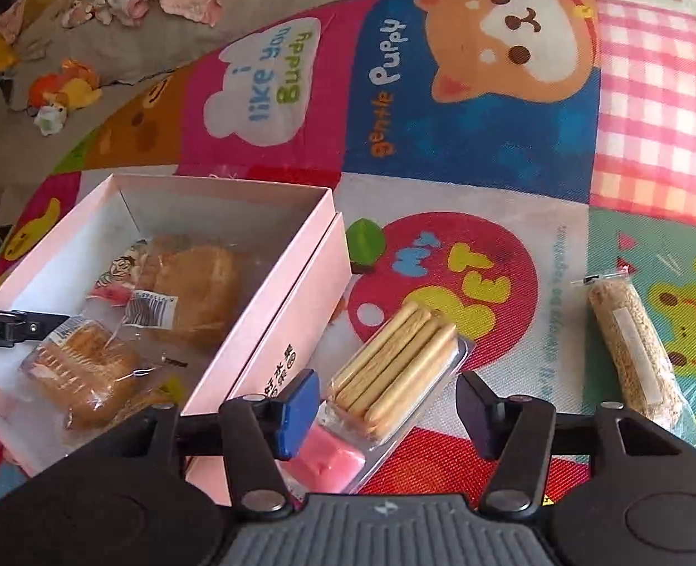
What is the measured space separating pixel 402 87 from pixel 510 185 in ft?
0.380

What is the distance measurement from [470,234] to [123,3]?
4.440ft

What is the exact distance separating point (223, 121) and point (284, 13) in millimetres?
730

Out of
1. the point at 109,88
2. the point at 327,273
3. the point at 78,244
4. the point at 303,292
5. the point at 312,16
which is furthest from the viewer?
the point at 109,88

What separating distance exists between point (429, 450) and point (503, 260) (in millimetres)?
138

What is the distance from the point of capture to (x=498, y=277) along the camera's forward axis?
0.249 m

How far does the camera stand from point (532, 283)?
0.241 m

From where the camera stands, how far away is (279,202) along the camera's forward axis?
233 mm

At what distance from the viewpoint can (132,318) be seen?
0.199 meters

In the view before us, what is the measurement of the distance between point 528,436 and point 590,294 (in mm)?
177

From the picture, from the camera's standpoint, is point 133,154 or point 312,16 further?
point 133,154

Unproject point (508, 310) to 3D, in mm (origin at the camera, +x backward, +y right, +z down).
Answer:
(-230, 94, 16)

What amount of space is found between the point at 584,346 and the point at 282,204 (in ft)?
0.624

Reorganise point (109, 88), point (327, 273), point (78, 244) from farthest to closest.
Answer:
point (109, 88)
point (78, 244)
point (327, 273)

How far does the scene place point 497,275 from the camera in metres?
0.251

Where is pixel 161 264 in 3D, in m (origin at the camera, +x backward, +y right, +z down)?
(-0.240, -0.116, -0.011)

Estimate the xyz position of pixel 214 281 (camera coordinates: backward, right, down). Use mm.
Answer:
(-221, -74, -1)

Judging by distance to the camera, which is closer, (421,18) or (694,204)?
(694,204)

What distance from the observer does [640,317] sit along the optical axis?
18.2cm

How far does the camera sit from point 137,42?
109.3 cm

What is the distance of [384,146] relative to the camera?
0.322 metres

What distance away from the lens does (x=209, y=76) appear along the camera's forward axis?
38.2 cm

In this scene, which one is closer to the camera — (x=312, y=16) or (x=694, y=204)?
(x=694, y=204)
